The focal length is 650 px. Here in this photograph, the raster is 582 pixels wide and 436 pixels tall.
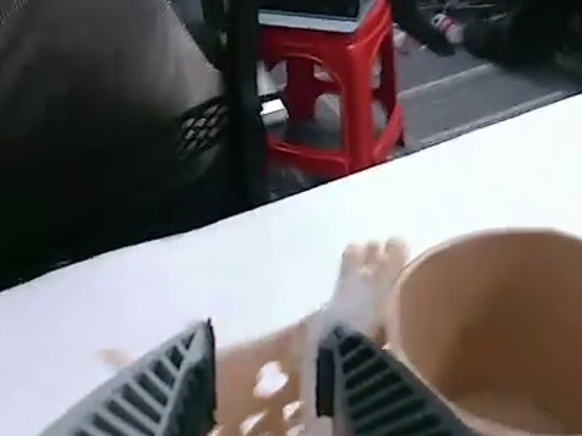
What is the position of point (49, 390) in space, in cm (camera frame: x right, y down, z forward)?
(-14.4, 10.3, 38.3)

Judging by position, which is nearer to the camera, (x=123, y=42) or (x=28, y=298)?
(x=28, y=298)

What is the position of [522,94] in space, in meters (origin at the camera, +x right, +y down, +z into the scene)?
(0.668, -0.358, 1.936)

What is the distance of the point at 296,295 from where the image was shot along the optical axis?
42.7 cm

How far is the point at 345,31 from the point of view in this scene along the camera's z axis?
1350 millimetres

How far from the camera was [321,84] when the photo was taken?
1.740 m

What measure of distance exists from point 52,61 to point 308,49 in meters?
0.882

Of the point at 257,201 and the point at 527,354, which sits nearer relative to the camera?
the point at 527,354

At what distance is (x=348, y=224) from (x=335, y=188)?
0.042 metres

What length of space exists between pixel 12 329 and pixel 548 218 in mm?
370

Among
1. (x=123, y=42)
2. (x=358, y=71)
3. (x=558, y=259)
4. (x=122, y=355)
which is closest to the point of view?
(x=558, y=259)

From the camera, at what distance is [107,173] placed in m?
0.712

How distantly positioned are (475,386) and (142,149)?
0.545 metres

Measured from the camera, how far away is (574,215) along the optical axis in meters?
0.464

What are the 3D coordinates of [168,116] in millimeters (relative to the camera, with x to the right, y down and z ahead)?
(-135, -112, 712)

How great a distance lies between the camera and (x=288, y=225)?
18.78 inches

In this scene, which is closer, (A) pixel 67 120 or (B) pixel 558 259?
(B) pixel 558 259

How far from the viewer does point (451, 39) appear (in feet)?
7.150

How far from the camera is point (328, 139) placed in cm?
176.3

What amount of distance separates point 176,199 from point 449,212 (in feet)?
1.290

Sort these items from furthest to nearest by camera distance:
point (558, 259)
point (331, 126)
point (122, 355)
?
point (331, 126) > point (122, 355) > point (558, 259)

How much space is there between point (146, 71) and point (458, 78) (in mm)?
1549

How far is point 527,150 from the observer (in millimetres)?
521
